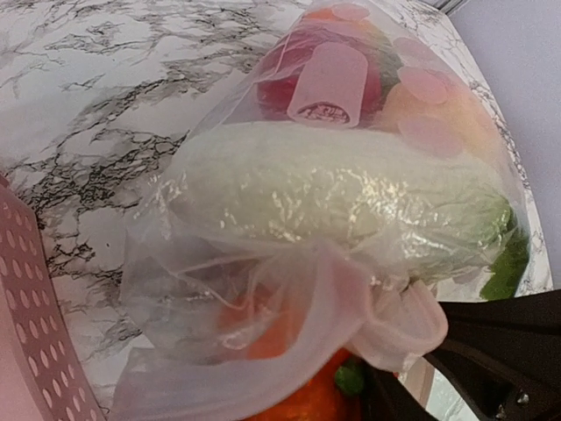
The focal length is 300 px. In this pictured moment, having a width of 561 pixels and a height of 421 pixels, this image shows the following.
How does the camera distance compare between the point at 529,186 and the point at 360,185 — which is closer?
the point at 360,185

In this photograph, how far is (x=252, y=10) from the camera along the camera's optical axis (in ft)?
0.858

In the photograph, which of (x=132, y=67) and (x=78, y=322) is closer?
(x=78, y=322)

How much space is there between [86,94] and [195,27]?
0.119 metres

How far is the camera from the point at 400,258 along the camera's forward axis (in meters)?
0.080

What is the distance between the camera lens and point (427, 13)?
0.443 metres

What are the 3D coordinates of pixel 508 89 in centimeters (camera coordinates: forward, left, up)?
(46.2, -47.0, 26.8)

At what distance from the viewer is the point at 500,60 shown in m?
0.459

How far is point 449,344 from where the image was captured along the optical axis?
9.7 cm

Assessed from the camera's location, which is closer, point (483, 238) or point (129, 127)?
point (483, 238)

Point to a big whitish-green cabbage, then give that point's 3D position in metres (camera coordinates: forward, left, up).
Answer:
(350, 193), at (0.080, -0.018, 0.006)

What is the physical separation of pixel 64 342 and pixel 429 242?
0.190 m

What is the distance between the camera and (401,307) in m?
0.077

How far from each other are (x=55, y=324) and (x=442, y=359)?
0.201 metres

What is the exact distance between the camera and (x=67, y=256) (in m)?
0.154

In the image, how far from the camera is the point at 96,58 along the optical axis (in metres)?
0.187

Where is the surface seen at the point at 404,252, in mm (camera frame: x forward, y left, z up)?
(80, -34, -10)

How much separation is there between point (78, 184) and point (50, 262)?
0.183 feet
